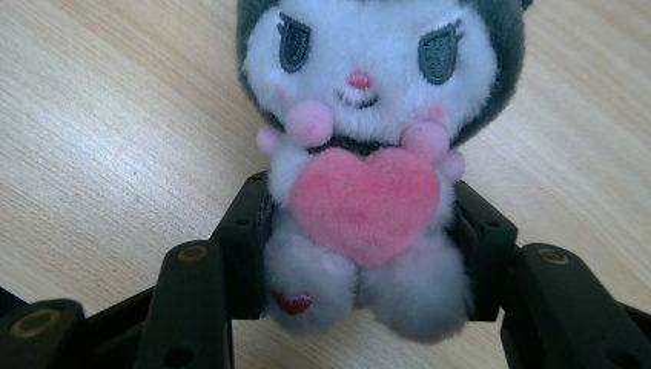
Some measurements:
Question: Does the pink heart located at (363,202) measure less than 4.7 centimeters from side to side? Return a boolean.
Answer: True

